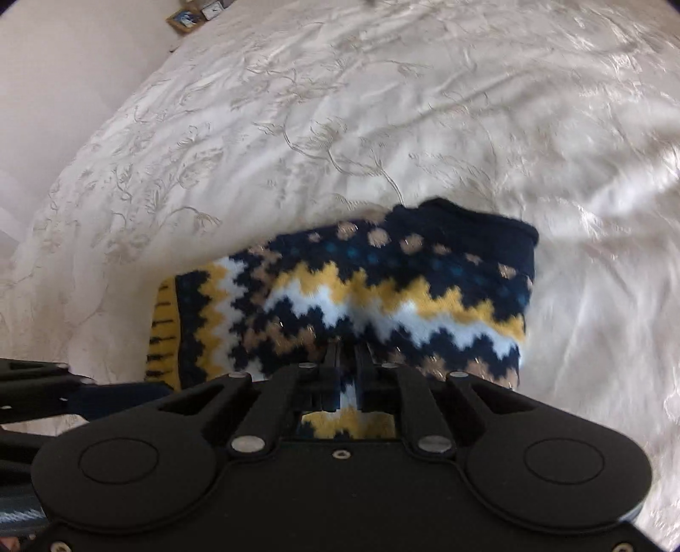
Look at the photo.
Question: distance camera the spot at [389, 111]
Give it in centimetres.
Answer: roughly 26.0 cm

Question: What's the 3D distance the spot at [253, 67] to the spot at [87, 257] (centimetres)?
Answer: roughly 37.3 cm

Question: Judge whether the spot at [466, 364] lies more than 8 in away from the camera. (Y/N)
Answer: N

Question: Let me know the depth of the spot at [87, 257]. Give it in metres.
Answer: roughly 0.328 m

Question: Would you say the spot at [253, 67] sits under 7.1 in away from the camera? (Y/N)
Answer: N

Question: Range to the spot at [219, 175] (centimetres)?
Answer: roughly 29.4 cm

